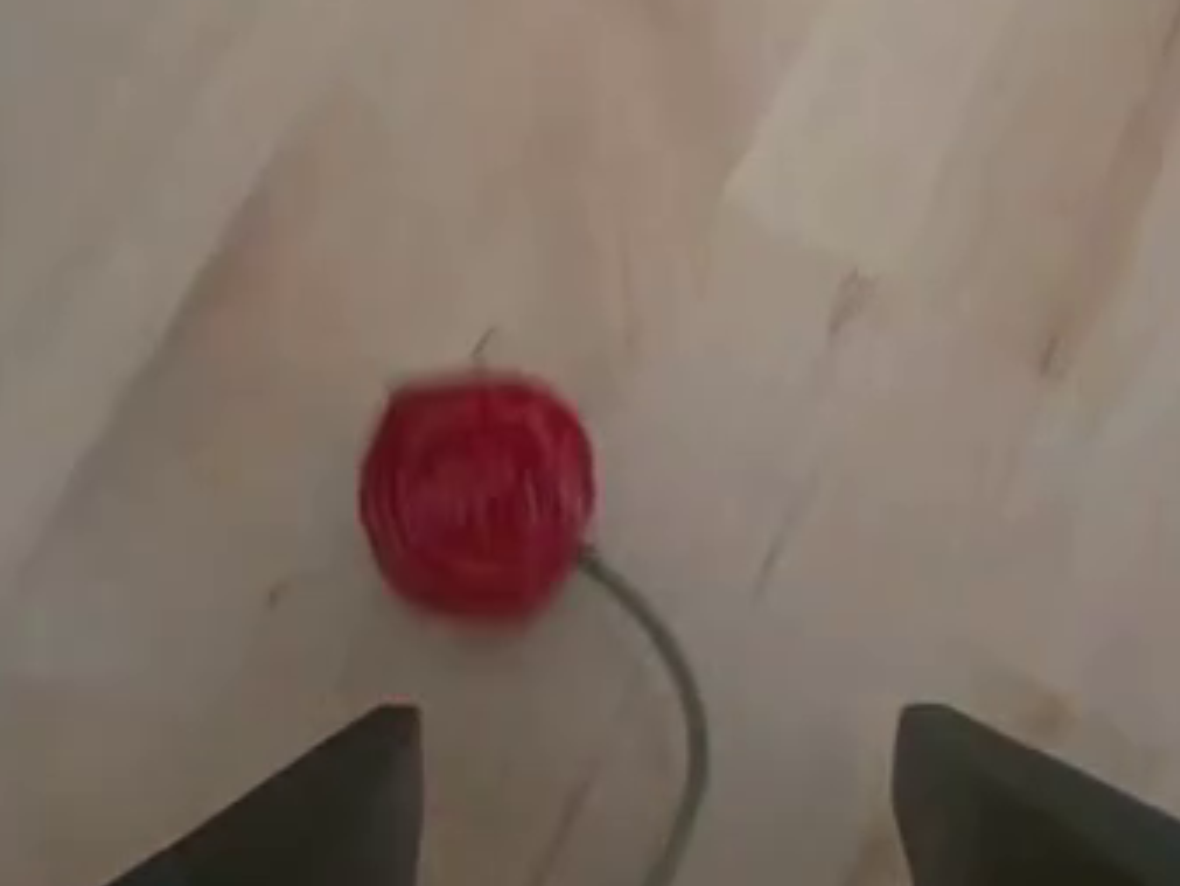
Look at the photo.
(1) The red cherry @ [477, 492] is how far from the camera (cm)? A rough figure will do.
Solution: roughly 11 cm
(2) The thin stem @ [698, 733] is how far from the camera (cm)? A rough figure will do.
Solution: roughly 12 cm
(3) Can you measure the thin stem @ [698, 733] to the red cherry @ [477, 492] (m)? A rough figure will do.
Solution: roughly 0.04 m
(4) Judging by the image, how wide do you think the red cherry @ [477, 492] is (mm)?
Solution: roughly 24 mm
